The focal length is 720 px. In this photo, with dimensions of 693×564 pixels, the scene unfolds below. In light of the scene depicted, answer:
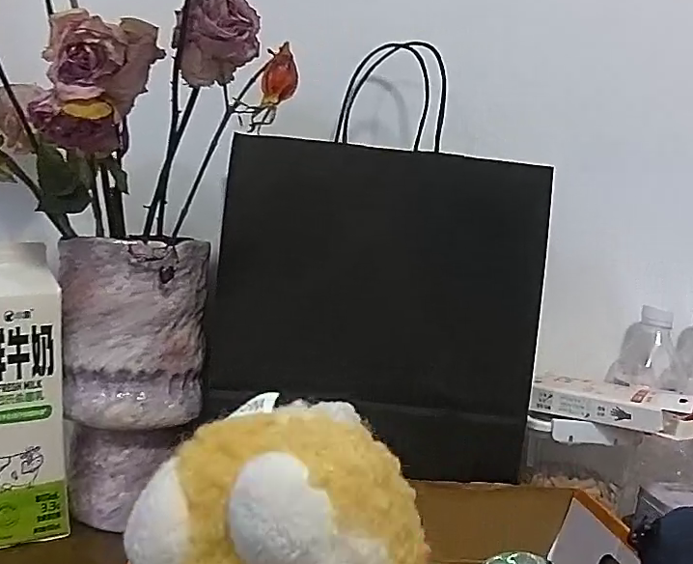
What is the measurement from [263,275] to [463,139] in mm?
245

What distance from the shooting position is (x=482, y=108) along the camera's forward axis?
0.663 metres

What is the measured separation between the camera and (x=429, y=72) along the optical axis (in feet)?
2.161

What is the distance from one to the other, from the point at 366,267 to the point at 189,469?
0.435 meters

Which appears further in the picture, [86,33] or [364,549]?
[86,33]

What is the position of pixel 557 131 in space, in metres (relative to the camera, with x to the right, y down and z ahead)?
(0.201, -0.150, 0.667)

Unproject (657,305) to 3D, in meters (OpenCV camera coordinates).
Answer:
(0.314, 0.013, 0.681)

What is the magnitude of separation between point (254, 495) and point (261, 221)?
44.7cm

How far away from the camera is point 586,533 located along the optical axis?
51.6 centimetres

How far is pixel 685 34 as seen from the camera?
668mm

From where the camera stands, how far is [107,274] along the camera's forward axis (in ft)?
1.717

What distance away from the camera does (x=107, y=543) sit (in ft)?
1.717

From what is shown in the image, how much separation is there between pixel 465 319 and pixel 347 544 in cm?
45.0

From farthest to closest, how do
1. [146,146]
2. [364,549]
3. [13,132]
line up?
[146,146] > [13,132] > [364,549]

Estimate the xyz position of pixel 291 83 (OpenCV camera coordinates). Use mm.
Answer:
(-33, -125, 438)

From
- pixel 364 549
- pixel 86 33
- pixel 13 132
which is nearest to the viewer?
pixel 364 549

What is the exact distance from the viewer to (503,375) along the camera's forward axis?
1.816ft

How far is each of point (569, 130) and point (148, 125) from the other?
1.299ft

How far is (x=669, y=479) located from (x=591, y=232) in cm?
25.3

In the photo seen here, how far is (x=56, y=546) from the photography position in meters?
0.509

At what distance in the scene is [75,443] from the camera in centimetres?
56.2

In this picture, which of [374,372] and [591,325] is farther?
[591,325]
